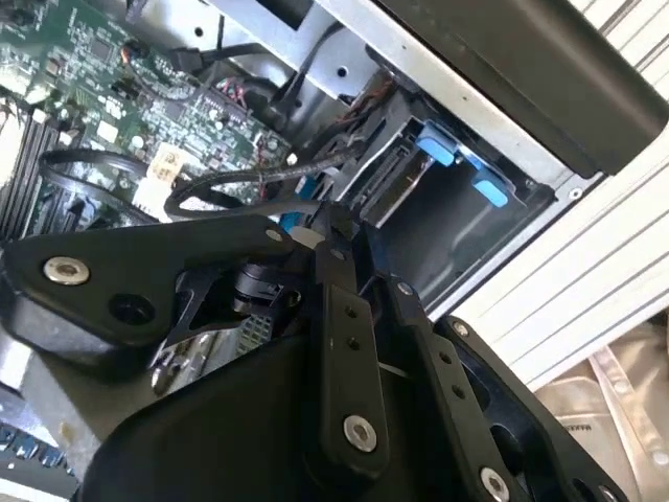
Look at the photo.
The spot at (307, 460) lies at roughly 6 cm from the camera.
The 3D distance between the spot at (533, 470) and the spot at (617, 390) comes to 56 cm.
The camera is separated from the spot at (301, 139) by 32 cm.
